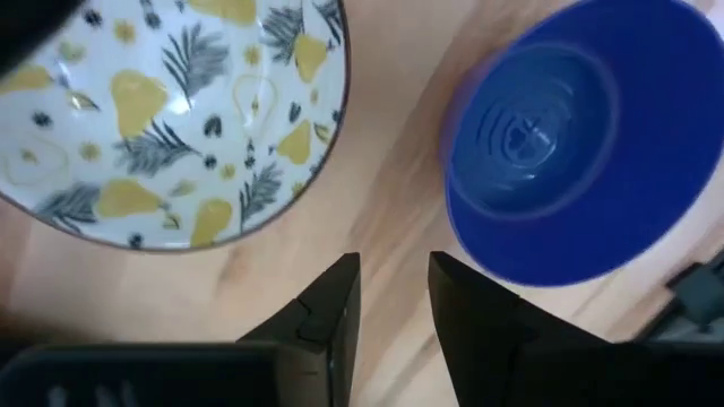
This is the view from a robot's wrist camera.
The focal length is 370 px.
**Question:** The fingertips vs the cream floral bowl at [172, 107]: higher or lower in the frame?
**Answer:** lower

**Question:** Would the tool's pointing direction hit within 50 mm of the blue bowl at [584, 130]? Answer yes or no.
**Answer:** no

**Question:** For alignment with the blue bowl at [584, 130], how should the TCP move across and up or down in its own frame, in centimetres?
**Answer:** right by 10.4 cm / up by 2.8 cm

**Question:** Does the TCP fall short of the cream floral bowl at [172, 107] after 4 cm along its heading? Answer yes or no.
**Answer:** yes

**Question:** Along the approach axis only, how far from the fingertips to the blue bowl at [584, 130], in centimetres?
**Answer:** 9.5 cm

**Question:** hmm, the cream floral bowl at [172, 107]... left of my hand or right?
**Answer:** left

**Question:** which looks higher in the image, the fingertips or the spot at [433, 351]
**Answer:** the fingertips

